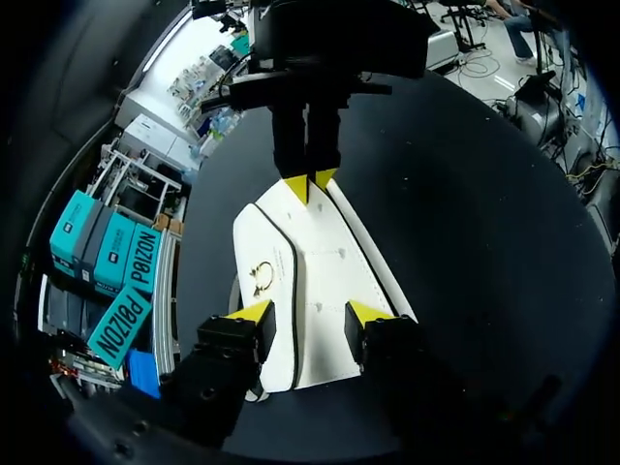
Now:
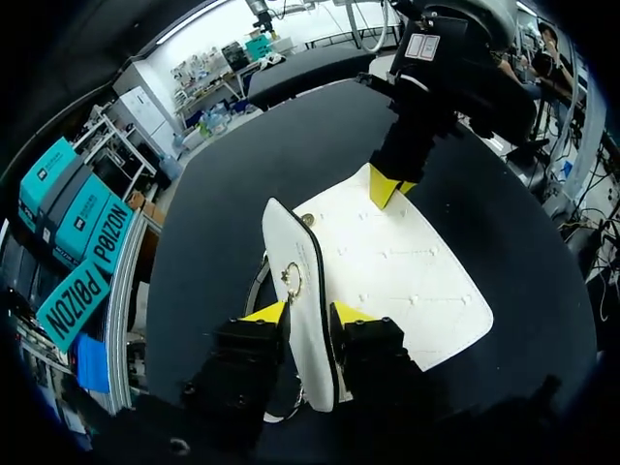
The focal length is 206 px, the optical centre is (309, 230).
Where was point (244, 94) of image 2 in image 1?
hidden
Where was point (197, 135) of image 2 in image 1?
[211, 141]
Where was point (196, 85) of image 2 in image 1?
[196, 96]
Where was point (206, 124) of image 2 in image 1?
[217, 129]
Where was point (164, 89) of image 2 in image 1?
[166, 109]
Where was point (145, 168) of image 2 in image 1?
[170, 185]
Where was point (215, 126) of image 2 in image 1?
[226, 128]
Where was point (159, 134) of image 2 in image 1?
[174, 150]
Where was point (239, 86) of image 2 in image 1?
hidden
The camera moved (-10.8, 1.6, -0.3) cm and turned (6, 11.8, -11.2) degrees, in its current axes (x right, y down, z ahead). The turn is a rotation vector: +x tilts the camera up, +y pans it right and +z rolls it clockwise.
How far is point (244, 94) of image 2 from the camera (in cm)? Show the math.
Same point in image 1: hidden, so can't triangulate
Depth by eye ≈ 344.3 cm
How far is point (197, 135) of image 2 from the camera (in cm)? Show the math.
Same point in image 1: (211, 141)
Lens distortion: too large to triangulate
Depth by eye ≈ 332.1 cm
